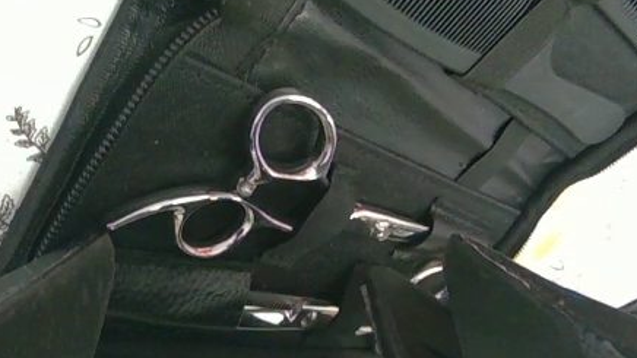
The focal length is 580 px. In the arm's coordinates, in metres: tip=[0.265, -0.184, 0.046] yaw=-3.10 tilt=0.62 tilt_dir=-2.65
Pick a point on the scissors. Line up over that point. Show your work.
Scissors: at (183, 202)
Where the gripper would land: (243, 210)
Error right in the image ≈ -0.017 m
Error up in the image ≈ 0.011 m
Image right, in the arm's axes = (cos(yaw), sin(yaw)) = (cos(-3.10), sin(-3.10)) = (-0.999, -0.042)
Image up, in the arm's axes = (-sin(yaw), cos(yaw)) = (0.042, -0.999)
Move = error right × image right + error up × image up = -0.017 × (-0.999, -0.042) + 0.011 × (0.042, -0.999) = (0.017, -0.010) m
New position = tip + move = (0.265, -0.184) + (0.017, -0.010) = (0.282, -0.194) m
Length of the move = √(0.017² + (-0.010)²) = 0.01972 m
Lined up before moving (within 0.02 m)? 0.01972 < 0.02, so yes
